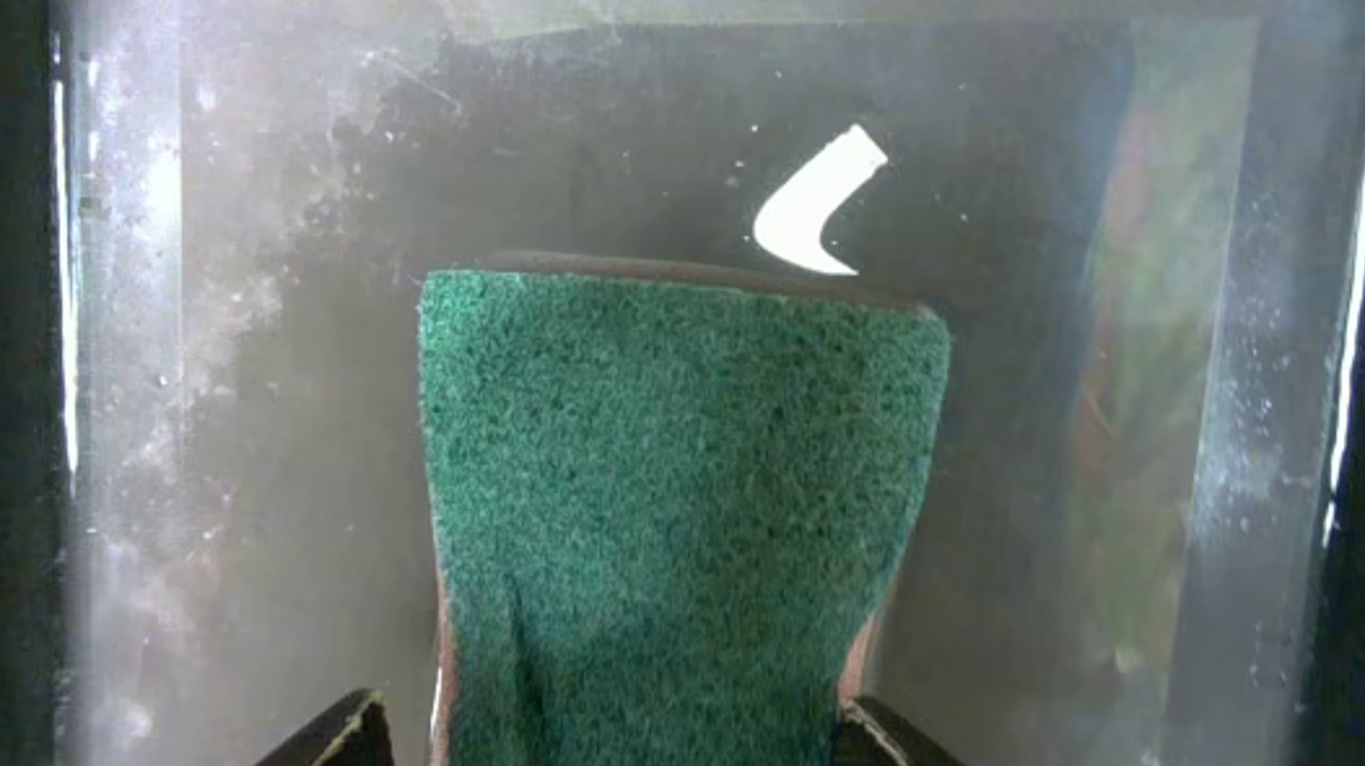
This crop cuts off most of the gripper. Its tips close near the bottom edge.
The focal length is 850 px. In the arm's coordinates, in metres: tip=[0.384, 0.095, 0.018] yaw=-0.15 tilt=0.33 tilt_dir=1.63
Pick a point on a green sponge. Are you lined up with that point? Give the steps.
Green sponge: at (681, 429)
Where the gripper would land: (605, 739)
Offset right in the image ≈ 0.008 m
Offset up in the image ≈ 0.036 m
Image right, in the arm's axes = (cos(yaw), sin(yaw)) = (cos(-0.15), sin(-0.15)) = (0.989, -0.149)
Image up, in the arm's axes = (-sin(yaw), cos(yaw)) = (0.149, 0.989)
Move = offset right · image right + offset up · image up = 0.008 · (0.989, -0.149) + 0.036 · (0.149, 0.989) = (0.013, 0.034) m
Target = tip + move = (0.384, 0.095) + (0.013, 0.034) = (0.397, 0.129) m
Length of the move = √(0.013² + 0.034²) = 0.036 m
Lined up (within 0.02 m)? 0.036 ≥ 0.02, so no
